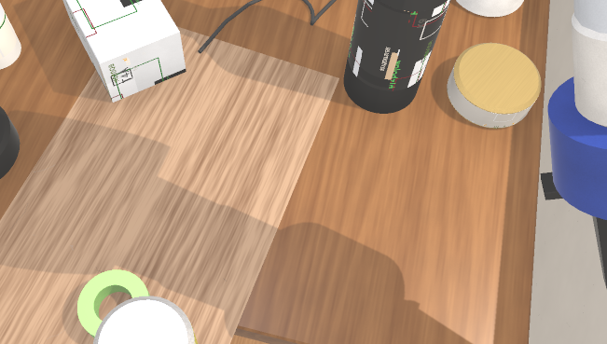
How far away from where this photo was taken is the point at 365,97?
0.645 metres

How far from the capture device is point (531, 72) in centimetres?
65.2

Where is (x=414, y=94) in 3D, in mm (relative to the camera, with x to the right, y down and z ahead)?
(110, -77, 660)

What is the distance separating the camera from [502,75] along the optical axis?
64.9cm

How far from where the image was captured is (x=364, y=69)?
0.613 m

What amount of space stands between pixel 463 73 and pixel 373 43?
119 mm

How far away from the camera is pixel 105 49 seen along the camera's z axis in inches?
23.57

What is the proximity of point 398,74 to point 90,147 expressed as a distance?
11.77 inches

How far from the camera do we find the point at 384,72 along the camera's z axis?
60.2 centimetres

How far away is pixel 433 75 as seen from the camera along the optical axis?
68.8cm

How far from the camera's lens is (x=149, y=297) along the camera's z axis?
438 millimetres

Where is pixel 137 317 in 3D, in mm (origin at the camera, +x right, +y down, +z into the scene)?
(-109, 96, 429)

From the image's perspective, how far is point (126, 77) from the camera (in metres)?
0.628

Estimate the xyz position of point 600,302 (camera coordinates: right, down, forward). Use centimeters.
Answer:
(29.8, 13.1, 67.7)
